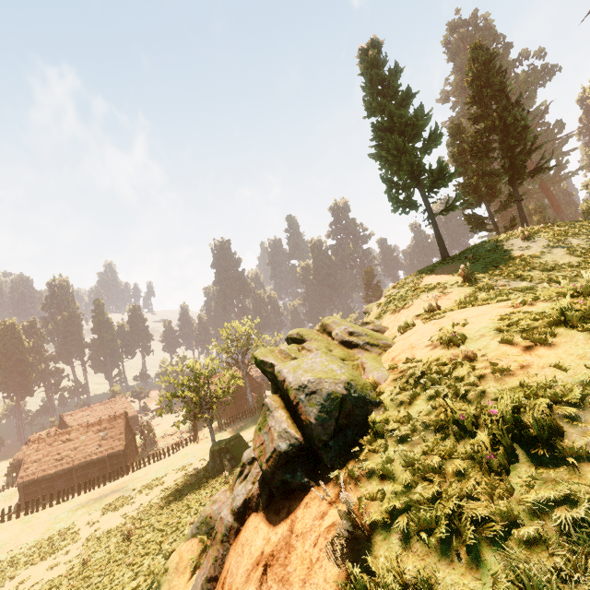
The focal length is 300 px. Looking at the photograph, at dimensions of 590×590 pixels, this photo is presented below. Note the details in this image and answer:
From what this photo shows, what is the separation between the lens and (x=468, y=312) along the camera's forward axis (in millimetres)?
7832

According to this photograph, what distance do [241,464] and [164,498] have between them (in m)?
24.1

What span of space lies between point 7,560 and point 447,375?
36955 mm

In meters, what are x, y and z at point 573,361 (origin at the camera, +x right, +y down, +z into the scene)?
(3.93, 0.94, 4.16)

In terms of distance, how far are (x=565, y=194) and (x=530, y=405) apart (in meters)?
91.2

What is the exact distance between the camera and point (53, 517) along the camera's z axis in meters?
28.3

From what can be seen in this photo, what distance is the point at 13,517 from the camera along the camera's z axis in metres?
29.1

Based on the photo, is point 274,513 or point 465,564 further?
point 274,513

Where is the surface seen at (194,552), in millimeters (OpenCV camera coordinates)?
(-2999, 7724, 8844)

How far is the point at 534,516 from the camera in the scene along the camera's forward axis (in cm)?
290

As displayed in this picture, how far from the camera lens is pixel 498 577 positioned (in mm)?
2697

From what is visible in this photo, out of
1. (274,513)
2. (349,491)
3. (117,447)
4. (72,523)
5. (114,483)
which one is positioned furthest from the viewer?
(117,447)

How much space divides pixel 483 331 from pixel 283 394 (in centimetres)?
435

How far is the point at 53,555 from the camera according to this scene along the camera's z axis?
2258 centimetres

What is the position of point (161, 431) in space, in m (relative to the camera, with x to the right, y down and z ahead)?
(-26.73, 27.47, 59.19)

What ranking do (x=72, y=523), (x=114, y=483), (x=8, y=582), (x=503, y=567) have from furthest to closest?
(x=114, y=483) → (x=72, y=523) → (x=8, y=582) → (x=503, y=567)

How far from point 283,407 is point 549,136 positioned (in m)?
78.9

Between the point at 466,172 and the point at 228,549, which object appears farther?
the point at 466,172

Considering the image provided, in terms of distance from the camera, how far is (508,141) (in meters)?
21.7

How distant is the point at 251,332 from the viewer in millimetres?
48406

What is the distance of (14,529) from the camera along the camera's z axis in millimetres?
27156

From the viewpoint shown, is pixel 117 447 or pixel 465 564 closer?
pixel 465 564

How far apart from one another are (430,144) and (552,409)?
2013 cm
